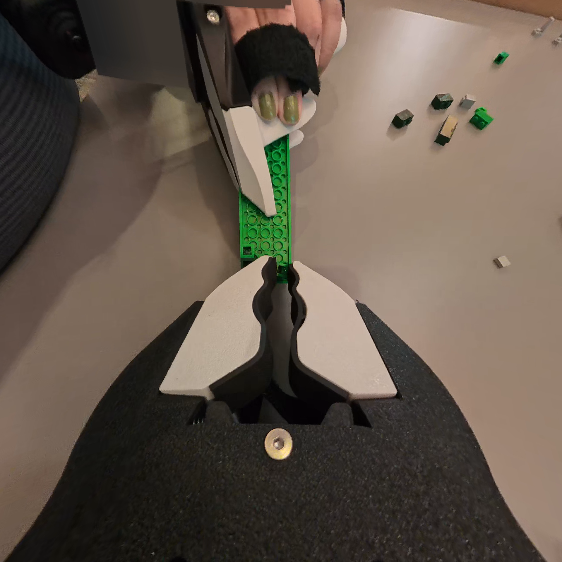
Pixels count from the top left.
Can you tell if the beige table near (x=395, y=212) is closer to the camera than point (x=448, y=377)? no
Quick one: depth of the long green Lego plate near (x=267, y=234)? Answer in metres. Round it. 0.15 m
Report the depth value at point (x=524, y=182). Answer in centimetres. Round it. 22 cm
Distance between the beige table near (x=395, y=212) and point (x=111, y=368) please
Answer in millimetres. 221 mm
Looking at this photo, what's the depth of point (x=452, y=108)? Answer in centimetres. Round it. 24 cm
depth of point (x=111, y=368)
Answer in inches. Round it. 5 in
